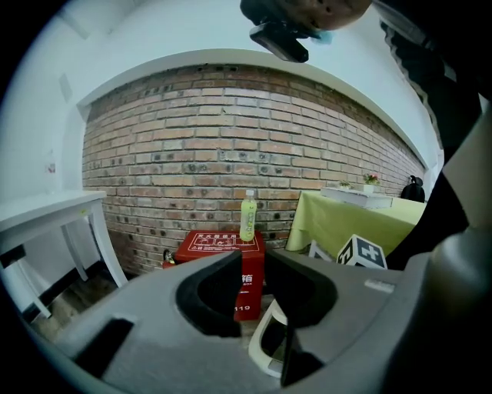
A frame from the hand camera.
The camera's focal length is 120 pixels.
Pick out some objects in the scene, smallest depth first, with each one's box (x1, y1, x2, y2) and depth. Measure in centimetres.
red fire extinguisher box: [175, 230, 264, 321]; 44.1 cm
green drink bottle: [240, 190, 257, 242]; 45.6 cm
potted flower plant: [339, 180, 353, 190]; 52.0 cm

